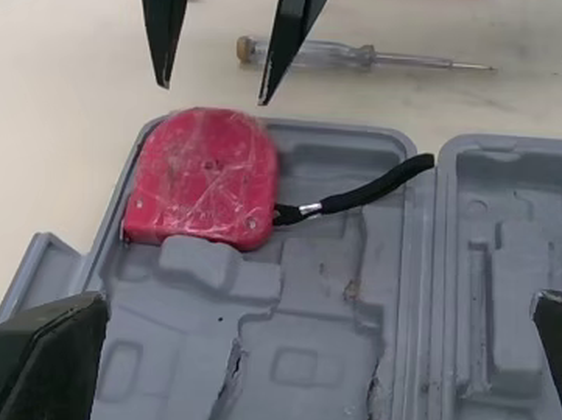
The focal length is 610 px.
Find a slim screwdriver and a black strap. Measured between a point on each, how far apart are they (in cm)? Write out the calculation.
Slim screwdriver: at (361, 55), depth ≈ 30.7 cm
Black strap: at (361, 193), depth ≈ 23.9 cm
Offset in the image plane ≈ 7.7 cm
Depth offset = 30.7 - 23.9 = 6.8 cm
Distance = √(offset in the image plane² + depth offset²) = √(7.7² + 6.8²) = 10.3 cm
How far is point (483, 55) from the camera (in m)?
0.313
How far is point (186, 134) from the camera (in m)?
0.253
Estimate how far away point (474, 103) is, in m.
0.294
